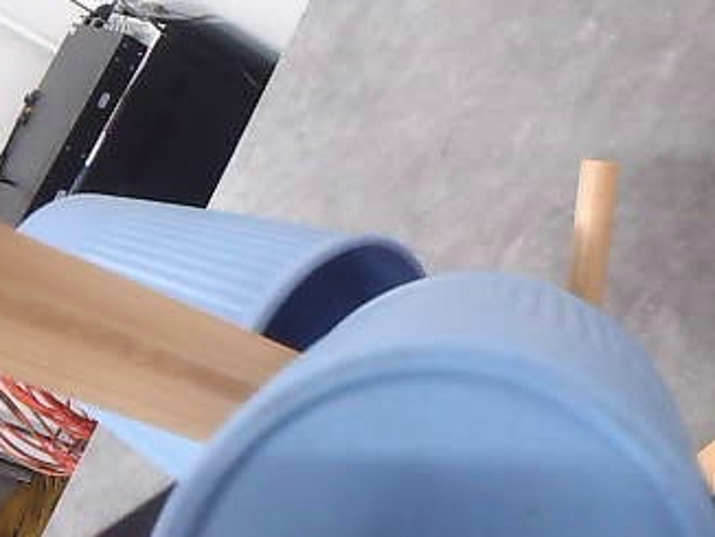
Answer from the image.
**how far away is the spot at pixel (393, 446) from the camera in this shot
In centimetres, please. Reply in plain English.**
From the lens, the spot at pixel (393, 446) is about 9.3 cm away.

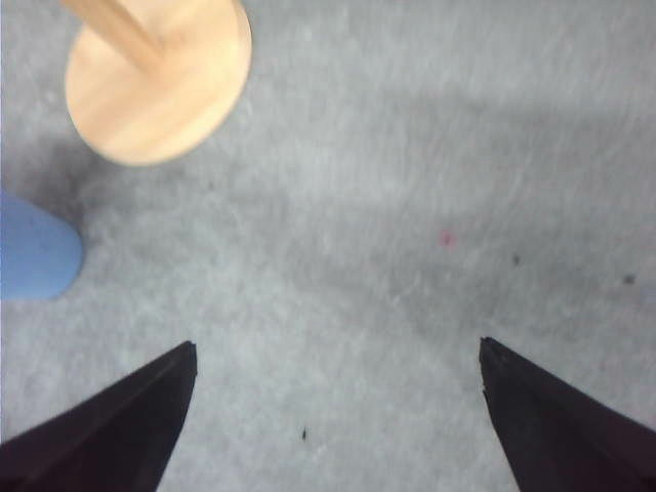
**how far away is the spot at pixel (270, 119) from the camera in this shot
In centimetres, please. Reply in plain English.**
From the lens, the spot at pixel (270, 119) is about 31.0 cm away.

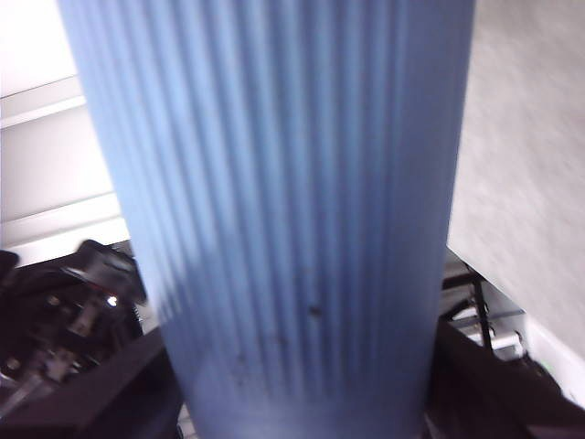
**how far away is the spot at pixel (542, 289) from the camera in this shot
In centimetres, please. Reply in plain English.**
From the lens, the spot at pixel (542, 289) is about 36.4 cm away.

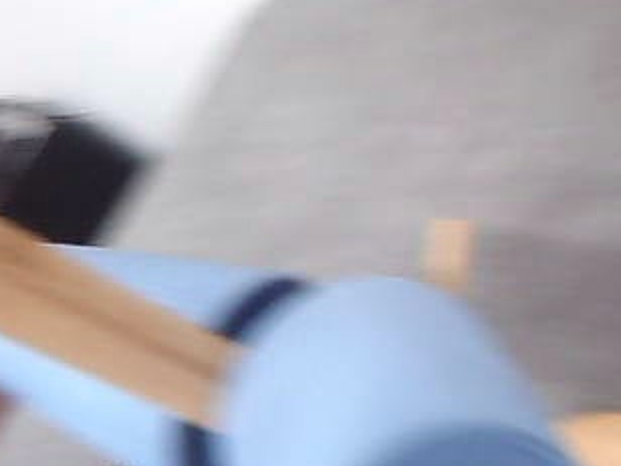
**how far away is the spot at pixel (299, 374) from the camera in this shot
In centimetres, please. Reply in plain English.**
From the lens, the spot at pixel (299, 374) is about 21.1 cm away.

